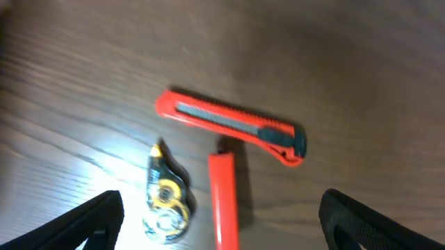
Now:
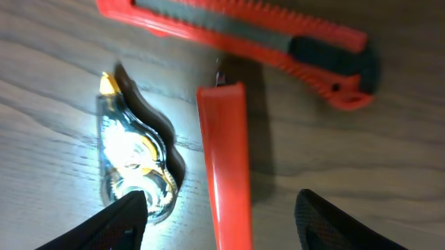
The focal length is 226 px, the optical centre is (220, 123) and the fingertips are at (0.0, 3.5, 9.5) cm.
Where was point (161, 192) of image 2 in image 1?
[181, 220]
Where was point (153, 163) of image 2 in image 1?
[177, 199]
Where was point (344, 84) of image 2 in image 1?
[287, 152]
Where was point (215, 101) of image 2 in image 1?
[218, 162]
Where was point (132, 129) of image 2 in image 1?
[167, 177]
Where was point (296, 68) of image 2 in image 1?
[262, 143]
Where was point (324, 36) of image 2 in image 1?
[274, 128]
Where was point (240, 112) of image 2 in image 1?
[231, 168]
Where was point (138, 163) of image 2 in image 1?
[168, 199]
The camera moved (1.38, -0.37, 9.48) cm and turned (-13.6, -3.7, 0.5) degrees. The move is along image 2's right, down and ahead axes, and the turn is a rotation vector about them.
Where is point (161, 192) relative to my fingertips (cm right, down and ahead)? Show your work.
Match in image 1: (181, 220)
Lens distortion: small
With the camera's turn undone = (181, 220) rotated by (13.6, 3.7, -0.5) degrees = (199, 161)
Disparity in x = 199 − 161 = 38 px
Pixels from centre = 199 − 220 = -21 px
Depth = (focal length × move right − pixels from centre × move ahead) ÷ disparity = (226 × 1.38 − (-21) × 9.48) ÷ 38 = (311.88 − (-199.08)) ÷ 38 = 510.96 ÷ 38 = 13.4 cm
Right of the camera = (x − centre x) × depth ÷ focal length = (161 − 220) × 13.4 ÷ 226 = -3.5 cm
Down from the camera = (y − centre y) × depth ÷ focal length = (192 − 123) × 13.4 ÷ 226 = 4.1 cm
Offset = (right, down, depth) − fingertips = (-3.5, 4.1, 13.4) − (0.0, 3.5, 9.5) = (-3.5, 0.6, 3.9) cm
Would closing now pinch that exact spot? no
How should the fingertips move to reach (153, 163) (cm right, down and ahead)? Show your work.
Match in image 1: (177, 199)
Lens distortion: small
With the camera's turn undone = (177, 199) rotated by (13.6, 3.7, -0.5) degrees = (194, 143)
Disparity in x = 194 − 153 = 41 px
Pixels from centre = 194 − 220 = -26 px
Depth = (focal length × move right − pixels from centre × move ahead) ÷ disparity = (226 × 1.38 − (-26) × 9.48) ÷ 41 = (311.88 − (-246.48)) ÷ 41 = 558.36 ÷ 41 = 13.6 cm
Right of the camera = (x − centre x) × depth ÷ focal length = (153 − 220) × 13.6 ÷ 226 = -4.0 cm
Down from the camera = (y − centre y) × depth ÷ focal length = (163 − 123) × 13.6 ÷ 226 = 2.4 cm
Offset = (right, down, depth) − fingertips = (-4.0, 2.4, 13.6) − (0.0, 3.5, 9.5) = (-4.0, -1.1, 4.1) cm
Would closing now pinch that exact spot? no
